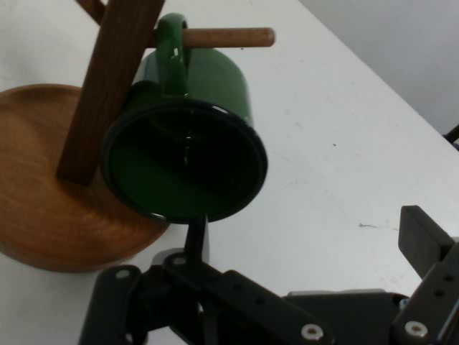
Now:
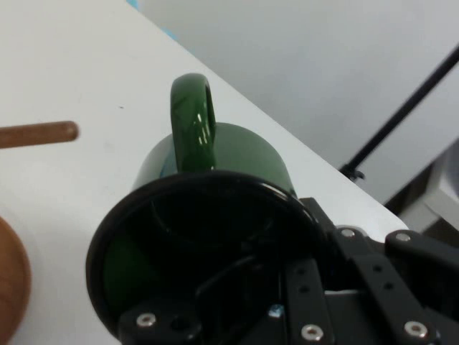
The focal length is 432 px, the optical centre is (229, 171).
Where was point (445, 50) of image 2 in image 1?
out of view
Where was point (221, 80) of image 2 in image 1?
[331, 34]
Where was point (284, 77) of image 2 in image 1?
[384, 41]
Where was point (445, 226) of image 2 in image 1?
out of view
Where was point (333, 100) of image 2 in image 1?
[434, 70]
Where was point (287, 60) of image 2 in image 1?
[390, 23]
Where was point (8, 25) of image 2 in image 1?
out of view
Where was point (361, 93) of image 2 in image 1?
out of view
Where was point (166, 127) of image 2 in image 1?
[281, 72]
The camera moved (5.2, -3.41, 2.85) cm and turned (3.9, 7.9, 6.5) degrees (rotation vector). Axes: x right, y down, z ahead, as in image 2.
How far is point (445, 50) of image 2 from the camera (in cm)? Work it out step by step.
Same point in image 1: out of view, so can't triangulate
Depth ~ 89.1 cm
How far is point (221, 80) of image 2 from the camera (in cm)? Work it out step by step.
Same point in image 1: (331, 34)
Lens distortion: small
With the camera's turn undone = (331, 34) rotated by (-3.9, -7.9, -6.5) degrees = (255, 61)
Disparity in x = 255 - 221 = 34 px
Pixels from centre = 255 - 229 = 26 px
Depth = (focal length * move right - pixels from centre * move ahead) / disparity = (432 * 5.2 - 26 * 2.85) / 34 = (2246.4 - 74.1) / 34 = 2172.3 / 34 = 63.9 cm
